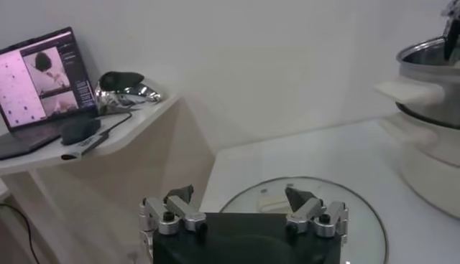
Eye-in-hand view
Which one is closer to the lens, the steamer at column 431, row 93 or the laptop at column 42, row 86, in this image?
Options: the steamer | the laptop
the steamer
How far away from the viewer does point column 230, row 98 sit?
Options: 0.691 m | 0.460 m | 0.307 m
0.691 m
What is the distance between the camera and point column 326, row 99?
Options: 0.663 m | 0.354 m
0.663 m
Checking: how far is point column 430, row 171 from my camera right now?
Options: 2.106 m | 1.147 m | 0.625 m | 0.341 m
0.341 m
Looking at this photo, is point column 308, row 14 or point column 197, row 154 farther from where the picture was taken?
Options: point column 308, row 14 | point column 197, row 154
point column 197, row 154
